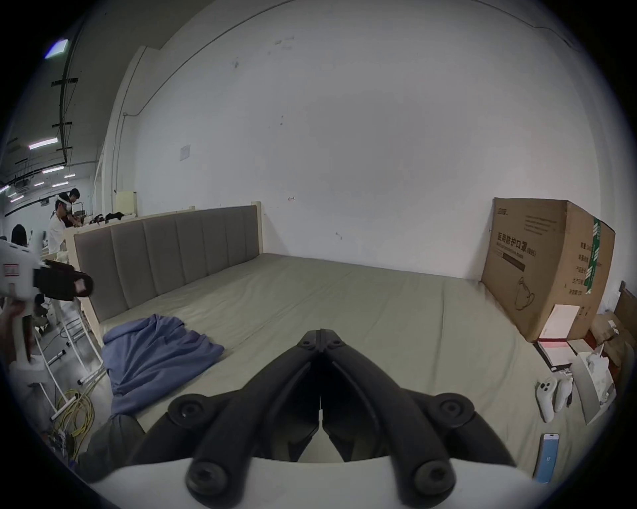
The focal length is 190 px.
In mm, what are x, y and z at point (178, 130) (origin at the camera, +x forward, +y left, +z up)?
(1483, 1637, 1462)

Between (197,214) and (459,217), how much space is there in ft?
4.553

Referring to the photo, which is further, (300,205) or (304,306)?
(300,205)

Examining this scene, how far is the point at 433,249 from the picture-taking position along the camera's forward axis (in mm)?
943

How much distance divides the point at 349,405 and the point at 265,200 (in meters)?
1.345

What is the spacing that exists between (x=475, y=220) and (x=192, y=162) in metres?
2.359

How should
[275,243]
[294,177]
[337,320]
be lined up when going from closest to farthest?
[337,320] → [294,177] → [275,243]

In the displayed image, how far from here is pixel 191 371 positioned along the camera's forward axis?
0.318 metres

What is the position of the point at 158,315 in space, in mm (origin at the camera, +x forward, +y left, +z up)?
(493, 572, -217)

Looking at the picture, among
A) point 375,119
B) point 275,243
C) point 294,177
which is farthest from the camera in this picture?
point 275,243

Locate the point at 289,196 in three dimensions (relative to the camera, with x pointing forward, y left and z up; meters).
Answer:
(1.194, 0.189, 0.386)

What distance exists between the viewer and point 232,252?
3.494 feet

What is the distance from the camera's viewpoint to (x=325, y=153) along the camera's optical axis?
3.395ft

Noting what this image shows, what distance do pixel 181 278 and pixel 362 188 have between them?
107.2 cm

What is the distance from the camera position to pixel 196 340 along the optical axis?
0.410 m

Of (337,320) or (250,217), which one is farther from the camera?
(250,217)

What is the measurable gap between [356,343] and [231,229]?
93.2cm

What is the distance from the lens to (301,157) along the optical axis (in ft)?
3.587

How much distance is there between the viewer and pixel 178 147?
5.029 feet

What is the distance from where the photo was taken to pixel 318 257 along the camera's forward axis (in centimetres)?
122.3

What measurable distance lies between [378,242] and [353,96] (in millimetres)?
910

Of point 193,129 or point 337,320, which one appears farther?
point 193,129

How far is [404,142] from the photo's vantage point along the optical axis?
0.851 metres
